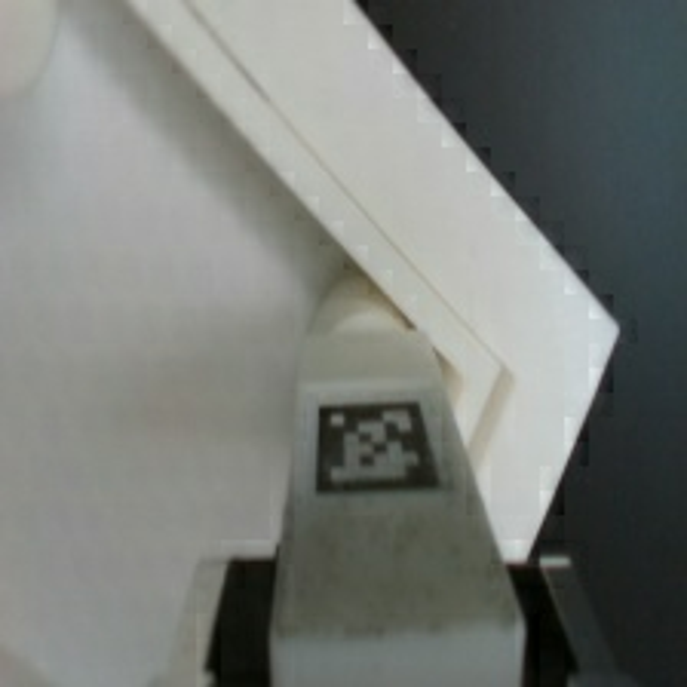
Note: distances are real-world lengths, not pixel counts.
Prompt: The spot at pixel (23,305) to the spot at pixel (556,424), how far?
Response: 5.9 inches

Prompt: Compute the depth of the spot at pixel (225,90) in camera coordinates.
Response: 4.3 inches

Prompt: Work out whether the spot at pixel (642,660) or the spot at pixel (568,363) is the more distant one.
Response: the spot at pixel (642,660)

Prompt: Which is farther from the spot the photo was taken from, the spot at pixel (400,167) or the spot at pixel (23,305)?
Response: the spot at pixel (23,305)

